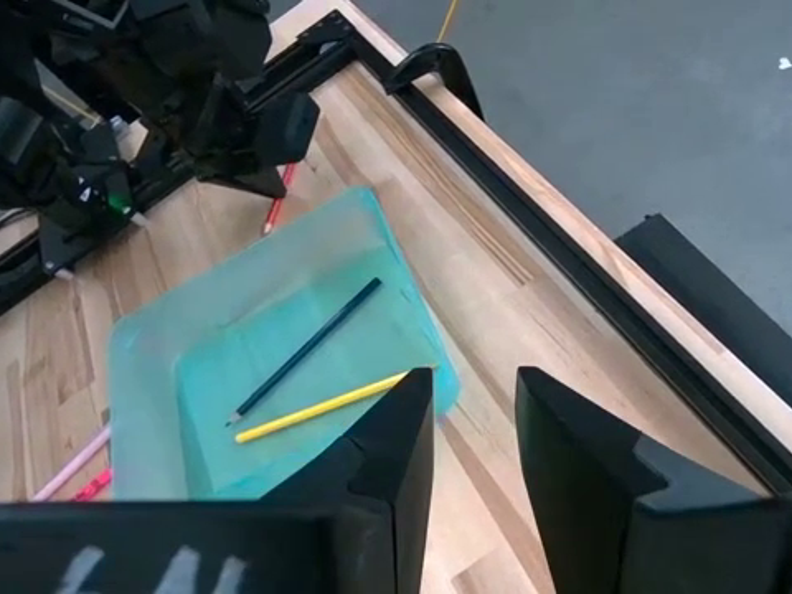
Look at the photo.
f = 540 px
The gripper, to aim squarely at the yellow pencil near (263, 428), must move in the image down.
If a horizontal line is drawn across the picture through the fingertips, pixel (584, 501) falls below it.
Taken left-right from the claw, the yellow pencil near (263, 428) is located 15 cm to the left.
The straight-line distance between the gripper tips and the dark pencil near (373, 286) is 36 cm.
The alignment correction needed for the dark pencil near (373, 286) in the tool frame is 6 cm to the left and 10 cm down.
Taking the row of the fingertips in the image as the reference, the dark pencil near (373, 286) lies above it.
